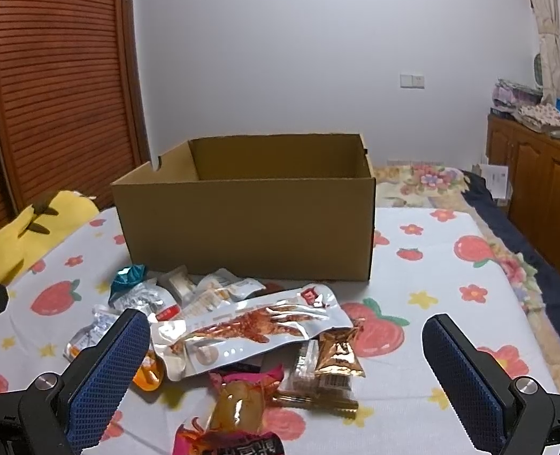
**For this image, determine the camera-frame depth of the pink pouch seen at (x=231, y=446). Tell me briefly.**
I'd estimate 7.1 inches.

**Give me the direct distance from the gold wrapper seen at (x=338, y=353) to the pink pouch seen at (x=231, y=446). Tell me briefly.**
~4.2 inches

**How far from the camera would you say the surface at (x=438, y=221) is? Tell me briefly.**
18.8 inches from the camera.

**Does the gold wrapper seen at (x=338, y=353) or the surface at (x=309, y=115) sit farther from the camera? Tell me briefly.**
Looks like the surface at (x=309, y=115).

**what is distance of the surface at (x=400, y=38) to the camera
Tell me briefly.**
Roughly 70.9 inches from the viewpoint.

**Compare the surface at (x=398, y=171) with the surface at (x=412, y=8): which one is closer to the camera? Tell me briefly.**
The surface at (x=398, y=171) is closer to the camera.

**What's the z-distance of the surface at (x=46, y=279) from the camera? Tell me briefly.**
Looks like 15.5 inches.

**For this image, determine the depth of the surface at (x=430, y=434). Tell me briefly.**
Looks like 7.3 inches.

